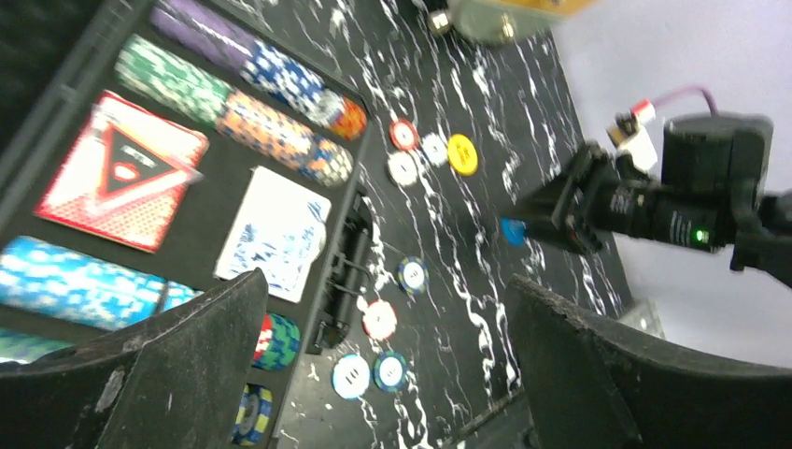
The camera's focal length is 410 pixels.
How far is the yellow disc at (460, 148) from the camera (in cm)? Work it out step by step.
Real size ≈ 5.6 cm
Edge pixels: (458, 134), (466, 175)
Apparent size = √((466 - 458)² + (175 - 134)²) = 42 px
Depth = focal length × real size / apparent size = 410 × 5.6 / 42 = 54.7 cm
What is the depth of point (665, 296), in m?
0.724
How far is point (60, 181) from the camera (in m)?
0.240
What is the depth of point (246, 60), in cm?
31.6
